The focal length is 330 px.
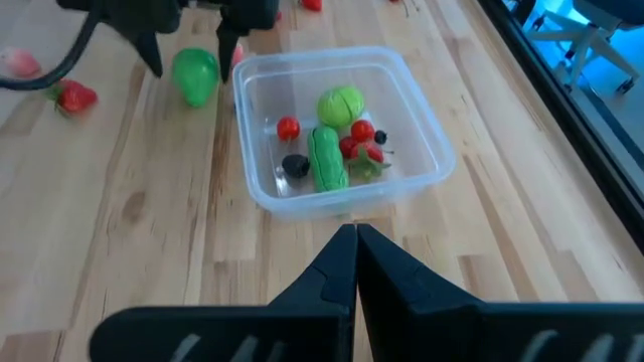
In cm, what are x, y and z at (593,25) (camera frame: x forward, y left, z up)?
(205.0, -168.1, 99.7)

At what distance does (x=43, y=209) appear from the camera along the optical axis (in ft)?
0.942

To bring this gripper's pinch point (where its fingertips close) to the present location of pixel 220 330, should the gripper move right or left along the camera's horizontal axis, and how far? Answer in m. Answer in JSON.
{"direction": "left", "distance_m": 0.022}

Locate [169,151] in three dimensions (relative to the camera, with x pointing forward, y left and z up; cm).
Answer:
(33.2, 16.2, 3.2)

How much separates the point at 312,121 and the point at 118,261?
0.229 metres

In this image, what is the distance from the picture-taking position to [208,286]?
0.873 ft

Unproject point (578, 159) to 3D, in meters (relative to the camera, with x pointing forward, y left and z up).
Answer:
(0.376, -0.291, 0.027)

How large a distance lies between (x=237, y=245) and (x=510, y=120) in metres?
0.352

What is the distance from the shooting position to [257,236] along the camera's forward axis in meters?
0.292

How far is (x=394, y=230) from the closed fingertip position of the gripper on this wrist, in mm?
207

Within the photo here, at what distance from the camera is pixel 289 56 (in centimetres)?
32.2

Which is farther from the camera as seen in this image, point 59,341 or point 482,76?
point 482,76

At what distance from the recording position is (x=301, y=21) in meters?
0.473

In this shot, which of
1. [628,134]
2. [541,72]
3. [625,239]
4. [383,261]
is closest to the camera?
[383,261]

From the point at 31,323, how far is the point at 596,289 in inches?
18.41

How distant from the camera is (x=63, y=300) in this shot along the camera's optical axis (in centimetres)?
25.1

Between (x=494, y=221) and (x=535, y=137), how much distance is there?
0.469 feet

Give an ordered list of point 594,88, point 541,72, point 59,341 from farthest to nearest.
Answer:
1. point 594,88
2. point 541,72
3. point 59,341

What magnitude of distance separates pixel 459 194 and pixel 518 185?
7.1 centimetres

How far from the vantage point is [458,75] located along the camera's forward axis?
17.26 inches

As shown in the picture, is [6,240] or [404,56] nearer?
[6,240]

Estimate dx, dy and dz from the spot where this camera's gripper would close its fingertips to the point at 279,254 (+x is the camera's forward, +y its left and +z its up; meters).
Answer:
(0.176, 0.053, -0.044)

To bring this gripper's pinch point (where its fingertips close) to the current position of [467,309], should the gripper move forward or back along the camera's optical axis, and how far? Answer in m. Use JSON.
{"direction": "back", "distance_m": 0.071}

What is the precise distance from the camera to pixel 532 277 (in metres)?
0.295

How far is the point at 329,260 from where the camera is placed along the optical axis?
7.7 centimetres

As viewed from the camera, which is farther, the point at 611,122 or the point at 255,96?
the point at 611,122

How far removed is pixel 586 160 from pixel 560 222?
105 millimetres
